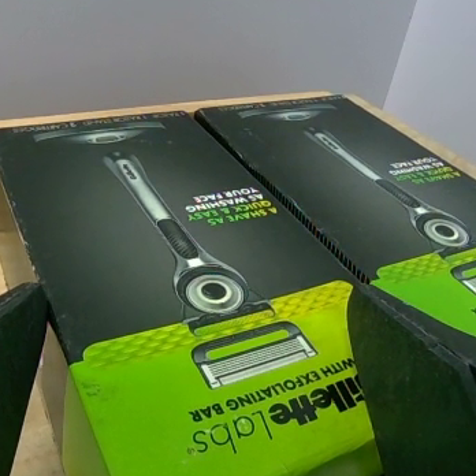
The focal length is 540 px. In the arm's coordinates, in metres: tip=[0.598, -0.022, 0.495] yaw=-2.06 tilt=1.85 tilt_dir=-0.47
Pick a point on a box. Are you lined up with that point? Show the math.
Box: at (416, 227)
Going straight down, the gripper lands at: (183, 316)
Offset right in the image ≈ 0.089 m
Offset up in the image ≈ 0.055 m
Image right, in the arm's axes = (cos(yaw), sin(yaw)) = (cos(-2.06), sin(-2.06)) = (-0.470, -0.883)
Image up, in the arm's axes = (-sin(yaw), cos(yaw)) = (0.883, -0.470)
Move = offset right × image right + offset up × image up = 0.089 × (-0.470, -0.883) + 0.055 × (0.883, -0.470) = (0.007, -0.104) m
Goal = tip + move = (0.598, -0.022) + (0.007, -0.104) = (0.605, -0.126) m
Distance to move = √(0.007² + (-0.104)²) = 0.104 m
Lined up (within 0.02 m)? 0.104 ≥ 0.02, so no
